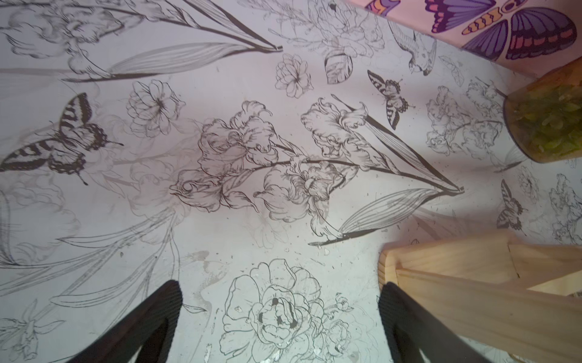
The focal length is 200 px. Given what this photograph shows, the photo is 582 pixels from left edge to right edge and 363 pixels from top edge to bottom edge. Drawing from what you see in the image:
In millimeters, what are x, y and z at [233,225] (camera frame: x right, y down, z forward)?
(-51, 47, 217)

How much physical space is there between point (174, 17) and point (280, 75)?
14.6 cm

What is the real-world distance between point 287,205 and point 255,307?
10.3cm

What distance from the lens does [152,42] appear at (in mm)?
240

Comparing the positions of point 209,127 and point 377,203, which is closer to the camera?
point 209,127

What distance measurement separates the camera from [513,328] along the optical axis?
6.01 inches

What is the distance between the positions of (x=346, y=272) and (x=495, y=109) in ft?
1.426

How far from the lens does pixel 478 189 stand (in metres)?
0.330

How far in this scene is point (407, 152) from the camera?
1.005 feet

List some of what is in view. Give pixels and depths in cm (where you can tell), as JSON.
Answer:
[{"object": "potted plant", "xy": [548, 125]}, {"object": "stand", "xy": [472, 282], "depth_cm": 17.9}]

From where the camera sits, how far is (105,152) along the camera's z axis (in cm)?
20.1

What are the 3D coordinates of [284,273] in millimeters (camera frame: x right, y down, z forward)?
(4, 96, 220)

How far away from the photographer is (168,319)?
0.087m

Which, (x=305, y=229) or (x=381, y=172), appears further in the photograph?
(x=381, y=172)

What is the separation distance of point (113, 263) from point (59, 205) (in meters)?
0.068

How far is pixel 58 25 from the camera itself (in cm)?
21.6

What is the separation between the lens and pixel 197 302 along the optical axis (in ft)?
0.635

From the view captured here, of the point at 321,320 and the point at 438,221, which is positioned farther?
the point at 438,221
